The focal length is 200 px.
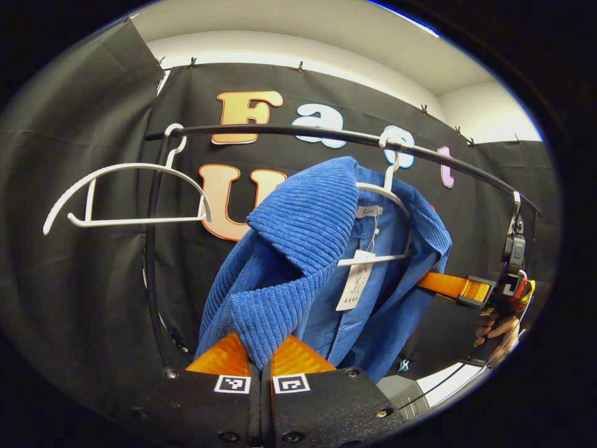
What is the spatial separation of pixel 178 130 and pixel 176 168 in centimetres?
50.8

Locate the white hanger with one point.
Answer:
(384,193)

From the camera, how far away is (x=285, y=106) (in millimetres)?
721

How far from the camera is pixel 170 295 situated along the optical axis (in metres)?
0.721

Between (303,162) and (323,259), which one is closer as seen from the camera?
(323,259)

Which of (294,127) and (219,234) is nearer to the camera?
(294,127)

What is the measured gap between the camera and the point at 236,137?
2.249 ft

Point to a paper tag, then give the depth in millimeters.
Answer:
[355, 280], 255 millimeters

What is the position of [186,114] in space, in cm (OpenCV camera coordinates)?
(-46.5, -56.6, 65.1)

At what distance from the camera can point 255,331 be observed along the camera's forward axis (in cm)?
9.1

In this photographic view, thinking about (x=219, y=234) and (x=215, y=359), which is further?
(x=219, y=234)

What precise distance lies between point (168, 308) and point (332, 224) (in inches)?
38.25

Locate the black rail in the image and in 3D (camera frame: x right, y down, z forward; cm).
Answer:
(300,132), at (0.8, -14.4, 25.1)

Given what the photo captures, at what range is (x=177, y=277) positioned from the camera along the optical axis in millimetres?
746

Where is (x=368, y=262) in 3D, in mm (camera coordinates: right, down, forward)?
(98, 59, 259)

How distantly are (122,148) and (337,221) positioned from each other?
852 mm

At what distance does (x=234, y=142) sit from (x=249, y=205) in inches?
11.62

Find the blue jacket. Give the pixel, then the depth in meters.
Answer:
(294, 249), 0.115 meters

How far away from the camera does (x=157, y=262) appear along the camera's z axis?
68.0cm

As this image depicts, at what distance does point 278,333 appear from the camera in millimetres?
94

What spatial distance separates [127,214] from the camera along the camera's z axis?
56.3cm
